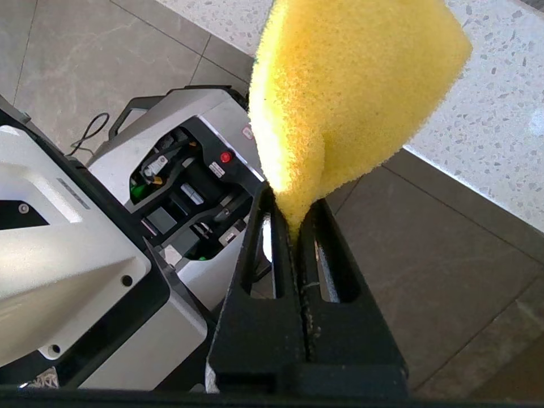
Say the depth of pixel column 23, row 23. about 122.4 cm
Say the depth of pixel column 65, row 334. about 33.0 cm
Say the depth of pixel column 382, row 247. about 114.6 cm
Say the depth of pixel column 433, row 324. about 117.6 cm
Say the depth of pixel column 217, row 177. about 94.9 cm
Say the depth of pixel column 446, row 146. about 23.8 cm
